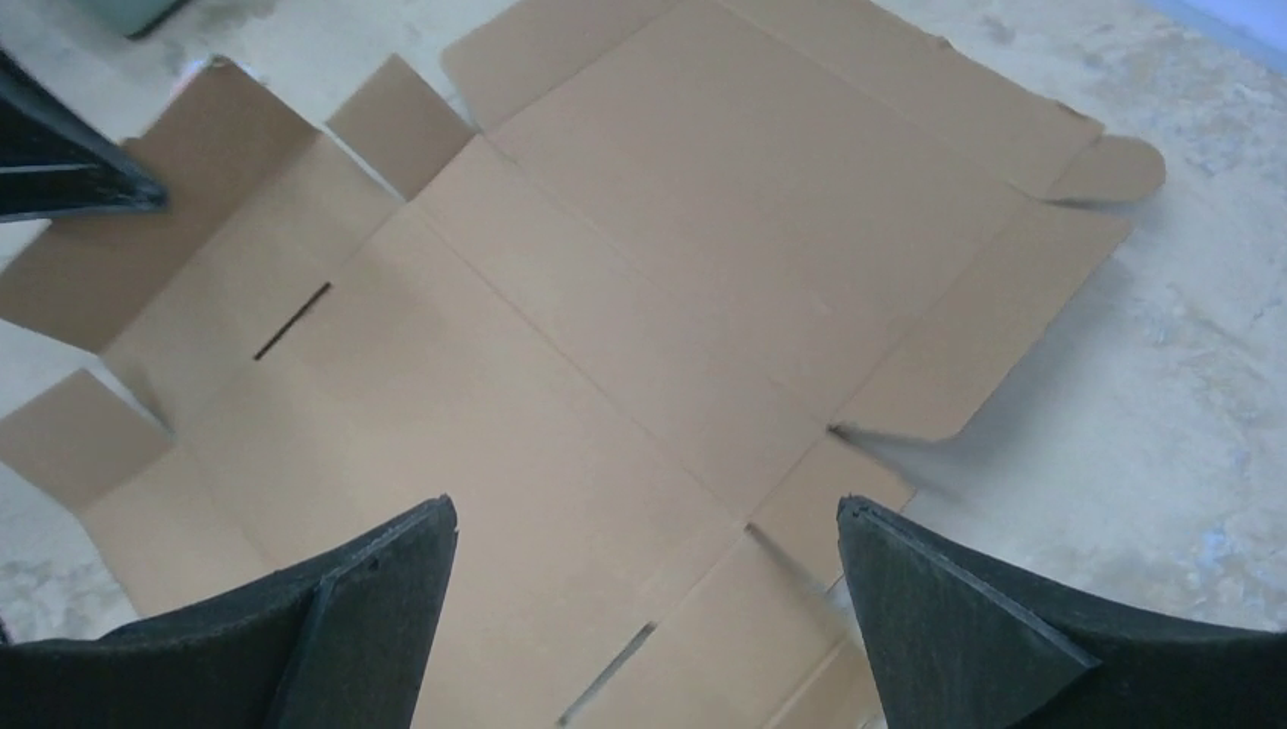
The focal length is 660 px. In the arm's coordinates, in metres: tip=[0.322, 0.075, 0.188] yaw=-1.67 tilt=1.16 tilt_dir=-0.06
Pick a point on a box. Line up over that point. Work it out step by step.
Box: pixel (758, 236)
Going straight down, the gripper lands at: (685, 553)
Gap right in the picture ≈ 0.043 m
Gap up in the picture ≈ 0.171 m
Picture right, in the arm's axes = (cos(yaw), sin(yaw)) = (cos(-1.67), sin(-1.67)) = (-0.099, -0.995)
Picture up, in the arm's axes = (-sin(yaw), cos(yaw)) = (0.995, -0.099)
Move = gap right × picture right + gap up × picture up = 0.043 × (-0.099, -0.995) + 0.171 × (0.995, -0.099) = (0.166, -0.060) m
Goal = tip + move = (0.322, 0.075) + (0.166, -0.060) = (0.488, 0.015) m
Length of the move = √(0.166² + (-0.060)²) = 0.177 m
Lined up before the move (within 0.02 m)? 0.177 ≥ 0.02, so no
